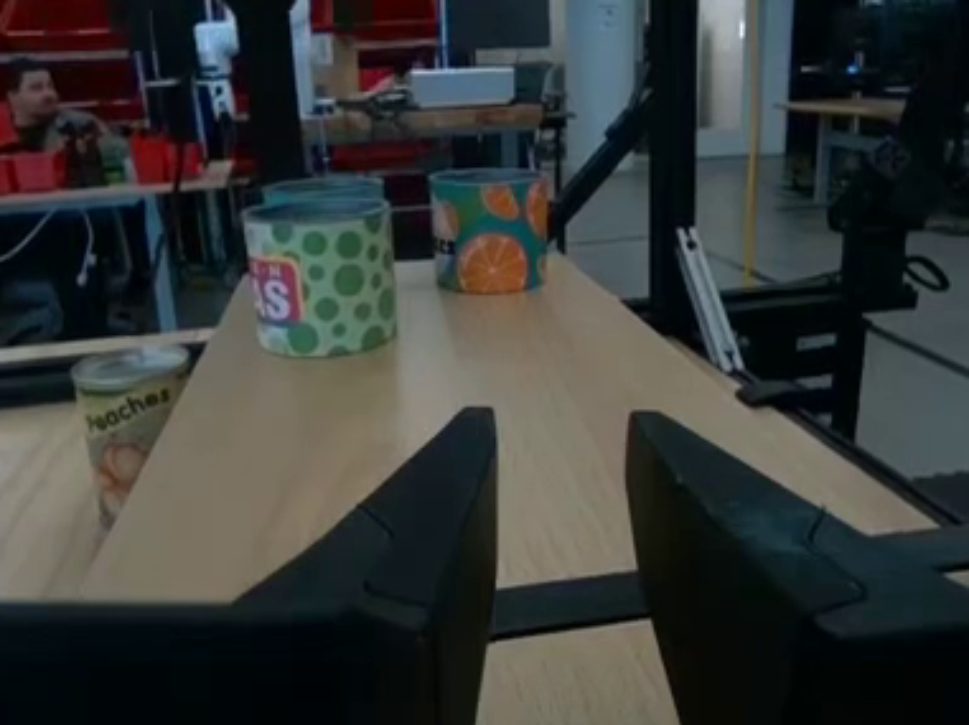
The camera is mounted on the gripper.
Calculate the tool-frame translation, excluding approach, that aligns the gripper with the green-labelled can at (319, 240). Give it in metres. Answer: left: 0.085 / down: 0.031
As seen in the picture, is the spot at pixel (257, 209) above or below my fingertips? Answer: above
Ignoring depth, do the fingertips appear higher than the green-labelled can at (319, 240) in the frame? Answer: no
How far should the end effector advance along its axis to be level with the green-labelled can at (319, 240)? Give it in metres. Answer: 0.229
